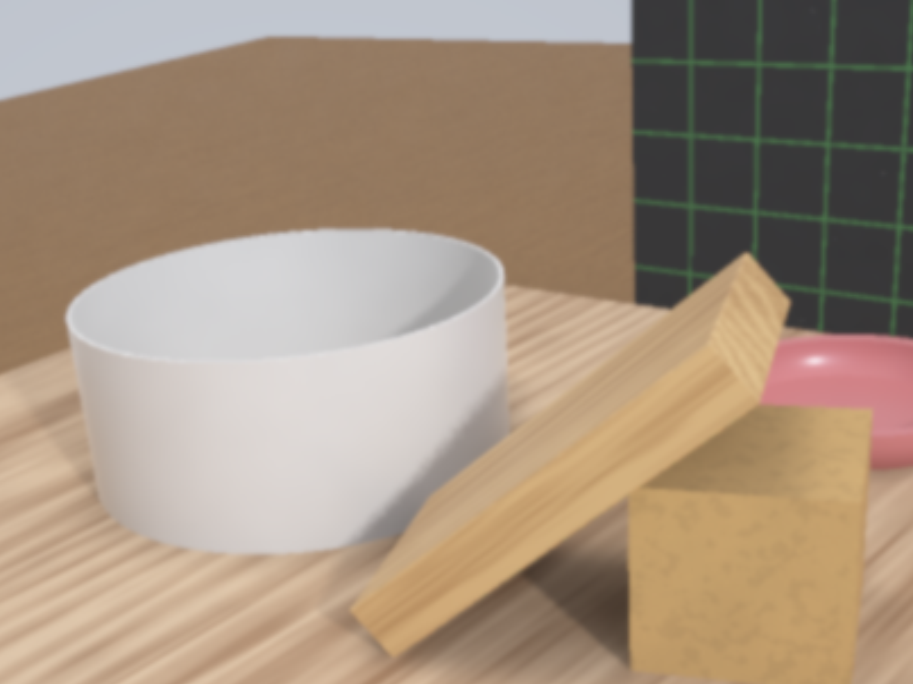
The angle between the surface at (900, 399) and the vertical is 90 degrees.
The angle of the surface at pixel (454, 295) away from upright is 0 degrees.
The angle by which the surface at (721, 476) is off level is 0 degrees.
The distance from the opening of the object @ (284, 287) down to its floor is 5.3cm.
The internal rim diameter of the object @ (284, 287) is 13.8cm.
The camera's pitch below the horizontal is 19 degrees.
